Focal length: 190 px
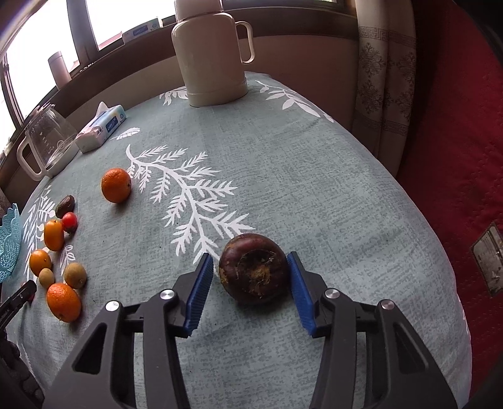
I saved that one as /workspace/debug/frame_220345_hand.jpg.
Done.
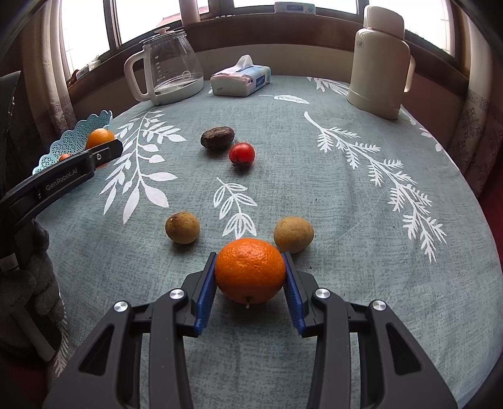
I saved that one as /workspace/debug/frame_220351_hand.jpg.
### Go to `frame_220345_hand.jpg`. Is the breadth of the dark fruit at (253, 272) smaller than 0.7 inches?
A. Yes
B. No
B. No

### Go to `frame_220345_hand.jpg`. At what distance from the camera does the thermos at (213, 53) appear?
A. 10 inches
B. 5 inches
A. 10 inches

